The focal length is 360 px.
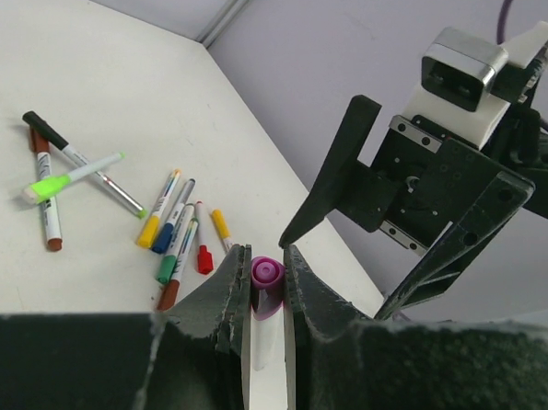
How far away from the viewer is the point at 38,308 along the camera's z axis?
10.01 inches

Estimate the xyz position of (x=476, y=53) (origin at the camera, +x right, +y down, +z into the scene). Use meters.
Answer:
(0.115, -0.086, 0.206)

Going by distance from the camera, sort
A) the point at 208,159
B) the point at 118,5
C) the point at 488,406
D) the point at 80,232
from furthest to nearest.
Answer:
the point at 118,5 > the point at 208,159 > the point at 80,232 > the point at 488,406

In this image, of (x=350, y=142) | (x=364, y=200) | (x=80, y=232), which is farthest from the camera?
(x=80, y=232)

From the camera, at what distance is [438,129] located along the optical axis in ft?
0.823

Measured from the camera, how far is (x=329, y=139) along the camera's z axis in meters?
0.786

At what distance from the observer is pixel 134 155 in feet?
1.412

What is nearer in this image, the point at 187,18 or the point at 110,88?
the point at 110,88

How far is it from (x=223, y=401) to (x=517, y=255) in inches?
29.83

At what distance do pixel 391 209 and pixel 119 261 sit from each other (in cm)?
24.6

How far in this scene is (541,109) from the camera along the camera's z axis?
1.957 feet

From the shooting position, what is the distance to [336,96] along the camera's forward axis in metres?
0.766

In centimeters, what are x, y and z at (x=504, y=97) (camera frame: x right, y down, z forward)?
(13.8, -6.5, 21.8)

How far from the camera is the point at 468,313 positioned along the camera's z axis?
719mm

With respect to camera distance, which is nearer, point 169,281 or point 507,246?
point 169,281

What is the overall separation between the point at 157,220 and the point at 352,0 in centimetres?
61.5

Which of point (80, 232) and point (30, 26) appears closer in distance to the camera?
point (80, 232)

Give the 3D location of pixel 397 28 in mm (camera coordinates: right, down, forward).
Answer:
(238, -340, 698)

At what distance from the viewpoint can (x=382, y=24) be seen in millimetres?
708

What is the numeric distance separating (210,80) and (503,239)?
0.648 meters

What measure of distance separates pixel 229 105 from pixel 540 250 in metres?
0.645

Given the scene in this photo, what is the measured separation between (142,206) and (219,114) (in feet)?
1.147

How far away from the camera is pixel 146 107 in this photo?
20.16 inches
